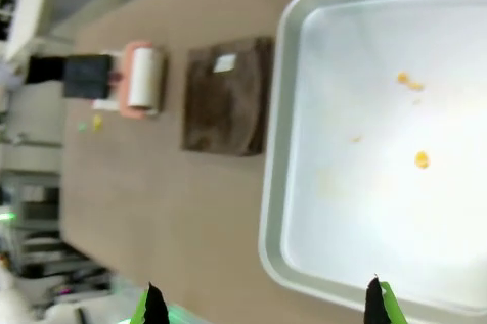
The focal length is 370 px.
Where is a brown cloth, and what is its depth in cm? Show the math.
Position in the image: (224, 100)
Edges: (222, 153), (231, 42)
Size in the image = sqrt((231 - 222)**2 + (153 - 42)**2) = 111 px
Actual size ~ 16.0 cm
Distance from the camera = focal length * actual size / size in the image = 370 * 16.0 / 111 = 53.3 cm
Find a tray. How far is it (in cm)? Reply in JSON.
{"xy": [354, 211], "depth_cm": 39.5}
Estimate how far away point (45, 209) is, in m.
2.20
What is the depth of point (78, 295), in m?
2.25
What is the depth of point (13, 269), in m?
1.97
